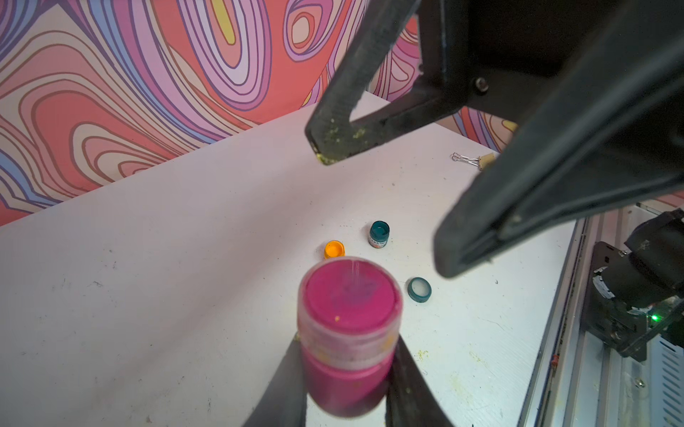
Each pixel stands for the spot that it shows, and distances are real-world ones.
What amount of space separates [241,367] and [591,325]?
47.6cm

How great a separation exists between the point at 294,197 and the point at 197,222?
6.78 inches

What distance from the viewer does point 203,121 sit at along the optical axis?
548 mm

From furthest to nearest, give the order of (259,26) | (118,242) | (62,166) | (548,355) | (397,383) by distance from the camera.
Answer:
(259,26)
(62,166)
(118,242)
(548,355)
(397,383)

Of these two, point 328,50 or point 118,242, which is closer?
point 118,242

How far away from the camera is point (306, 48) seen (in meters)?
0.655

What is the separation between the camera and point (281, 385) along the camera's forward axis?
0.069m

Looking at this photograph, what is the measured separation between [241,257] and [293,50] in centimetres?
52.7

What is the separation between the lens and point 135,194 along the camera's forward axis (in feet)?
1.470

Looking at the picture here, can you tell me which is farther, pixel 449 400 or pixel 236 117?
pixel 236 117

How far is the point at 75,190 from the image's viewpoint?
0.439 m

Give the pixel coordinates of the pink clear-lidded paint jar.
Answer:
(347, 369)

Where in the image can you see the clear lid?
(350, 295)

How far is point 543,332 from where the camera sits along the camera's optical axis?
0.337 m

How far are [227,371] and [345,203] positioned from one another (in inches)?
11.96

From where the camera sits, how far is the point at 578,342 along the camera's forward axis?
33.2cm

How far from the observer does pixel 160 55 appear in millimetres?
439

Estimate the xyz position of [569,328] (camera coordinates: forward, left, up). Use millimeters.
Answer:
(344, -325, -161)

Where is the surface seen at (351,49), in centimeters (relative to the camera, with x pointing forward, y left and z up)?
(8.1, -0.3, 5.1)
